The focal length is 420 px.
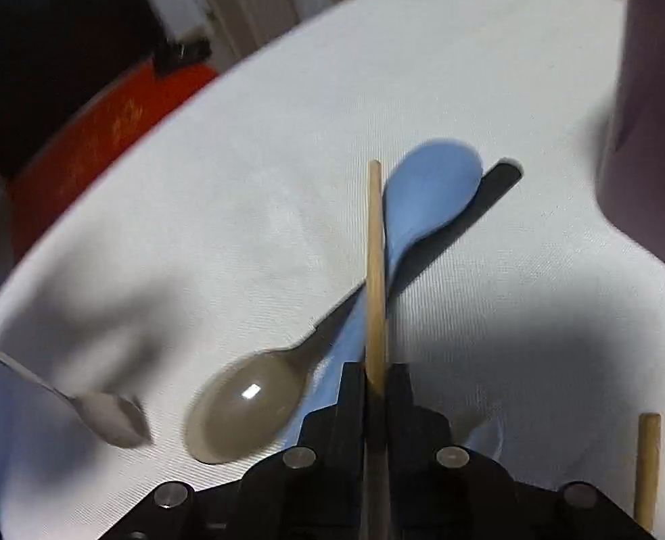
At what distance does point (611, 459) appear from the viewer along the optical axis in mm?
96

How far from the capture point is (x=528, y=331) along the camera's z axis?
0.409 ft

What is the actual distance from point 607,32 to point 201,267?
0.895 feet

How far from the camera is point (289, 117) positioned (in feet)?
0.71

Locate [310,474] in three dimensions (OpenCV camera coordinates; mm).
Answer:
(-5, 40, 76)

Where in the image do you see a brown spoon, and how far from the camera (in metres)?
(243,406), 0.138 metres

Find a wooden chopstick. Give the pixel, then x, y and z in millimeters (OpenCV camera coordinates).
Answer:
(375,257), at (14, -4, 139)

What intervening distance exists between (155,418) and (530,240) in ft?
0.53

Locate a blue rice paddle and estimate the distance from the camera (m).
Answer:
(426, 196), 0.145 m

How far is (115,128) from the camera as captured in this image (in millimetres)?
1395

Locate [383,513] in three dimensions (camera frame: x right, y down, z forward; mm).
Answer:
(12, 65, 97)

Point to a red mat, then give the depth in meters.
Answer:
[108,128], 1.417 meters

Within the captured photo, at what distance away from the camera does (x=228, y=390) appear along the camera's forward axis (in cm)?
14.4

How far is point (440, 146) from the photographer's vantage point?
0.16 meters

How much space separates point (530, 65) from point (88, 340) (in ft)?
0.89

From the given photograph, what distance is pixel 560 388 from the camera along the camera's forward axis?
0.11m

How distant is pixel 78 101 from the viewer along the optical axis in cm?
152.1

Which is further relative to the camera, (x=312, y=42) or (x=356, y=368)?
(x=312, y=42)

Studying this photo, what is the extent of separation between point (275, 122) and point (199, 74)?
142.6 centimetres
